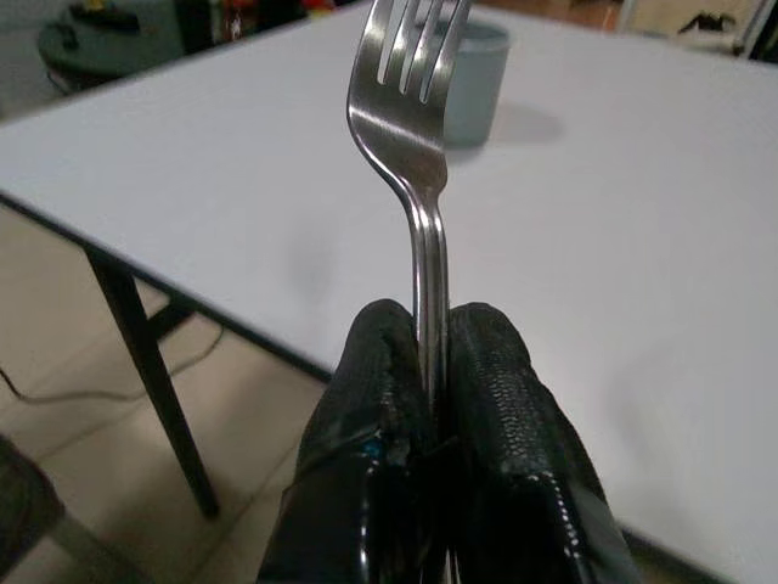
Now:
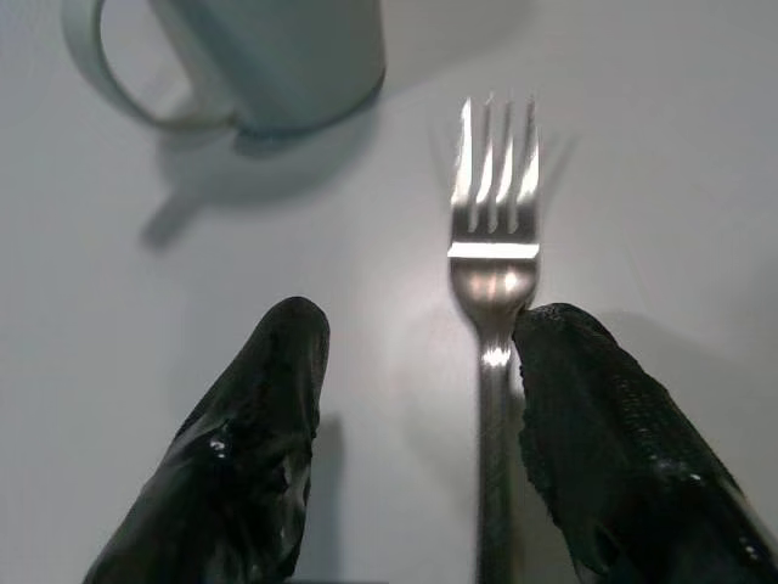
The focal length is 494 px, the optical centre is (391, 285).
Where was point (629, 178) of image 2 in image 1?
[559, 174]
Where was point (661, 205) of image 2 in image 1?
[568, 183]
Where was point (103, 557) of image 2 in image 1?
on the gripper
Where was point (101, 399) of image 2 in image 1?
[340, 186]
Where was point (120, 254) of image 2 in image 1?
[349, 153]
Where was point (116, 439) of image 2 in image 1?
[345, 196]
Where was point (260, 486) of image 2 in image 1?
on the gripper
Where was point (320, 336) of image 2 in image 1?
on the gripper
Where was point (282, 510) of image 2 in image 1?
on the gripper
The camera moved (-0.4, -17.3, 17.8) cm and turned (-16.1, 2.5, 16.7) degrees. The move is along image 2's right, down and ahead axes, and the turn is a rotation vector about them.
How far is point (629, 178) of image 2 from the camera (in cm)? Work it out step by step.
Same point in image 1: (559, 174)
Lens distortion: small
Corrected for the turn = (559, 174) rotated by (16.1, -2.5, -16.7) degrees = (490, -30)
Shift in y = -30 − 178 = -208 px
Pixels from centre = -30 − 285 = -315 px
Depth = (focal length × move down − pixels from centre × move ahead) / shift = (494 × (-17.3) − (-315) × 17.8) / (-208) = (-8546.2 − (-5607)) / (-208) = -2939.2 / (-208) = 14.1 cm
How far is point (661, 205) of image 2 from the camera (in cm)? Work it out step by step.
Same point in image 1: (568, 183)
Lens distortion: small
Corrected for the turn = (568, 183) rotated by (16.1, -2.5, -16.7) degrees = (502, -22)
Shift in y = -22 − 205 = -227 px
Pixels from centre = -22 − 285 = -307 px
Depth = (focal length × move down − pixels from centre × move ahead) / shift = (494 × (-17.3) − (-307) × 17.8) / (-227) = (-8546.2 − (-5464.6)) / (-227) = -3081.6 / (-227) = 13.6 cm
